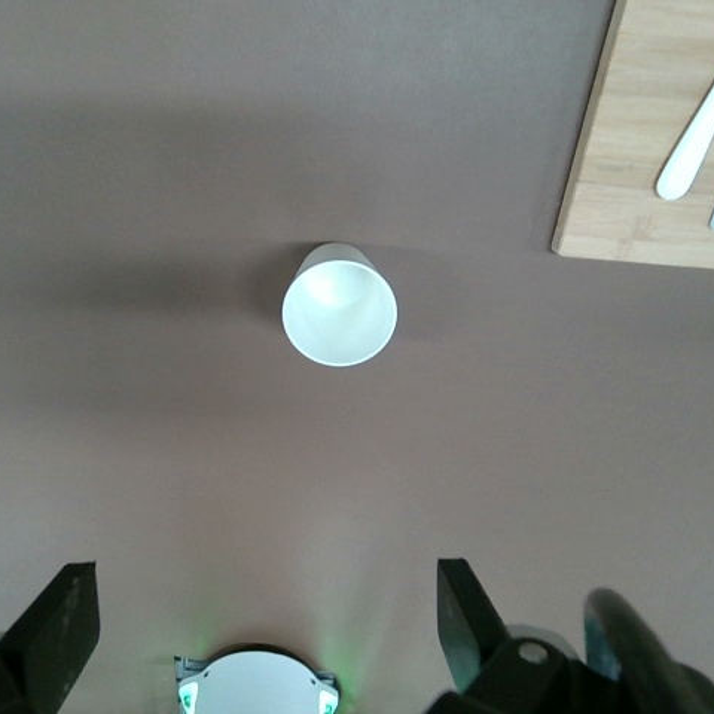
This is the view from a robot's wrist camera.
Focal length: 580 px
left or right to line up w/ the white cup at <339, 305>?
right
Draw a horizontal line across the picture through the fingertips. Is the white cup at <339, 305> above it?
yes
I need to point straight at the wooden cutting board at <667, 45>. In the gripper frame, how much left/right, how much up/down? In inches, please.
9.7 in to the right, 9.4 in up
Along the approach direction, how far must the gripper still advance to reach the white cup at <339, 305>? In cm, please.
about 30.1 cm
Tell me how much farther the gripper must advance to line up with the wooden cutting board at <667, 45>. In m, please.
about 0.232 m
